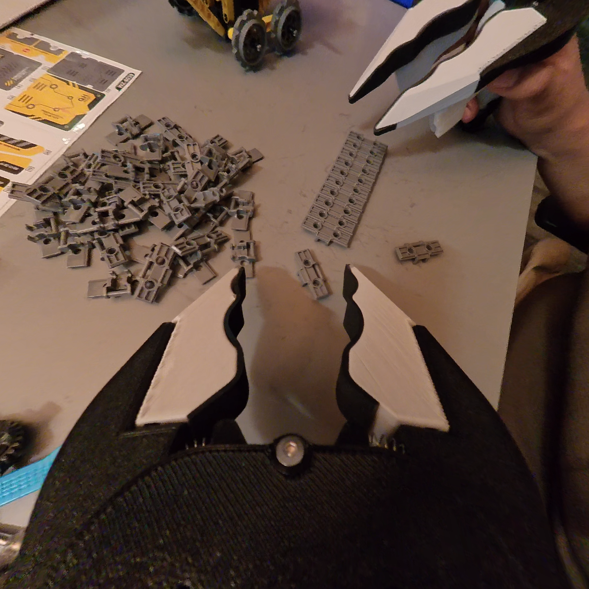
| front-most of the single grey track link at 312,275, point 101,399 | point 101,399 |
| nearer item, point 463,87 vs point 349,392 | point 349,392 |
| depth reading for the grey table at 466,313 (millimeters) | 184 |
| deeper of point 587,75 and point 416,114 | point 587,75 |
| deeper of point 19,522 and point 32,252 | point 32,252 |
| true distance point 349,392 to the grey table at 466,313 (millimeters) | 160 |
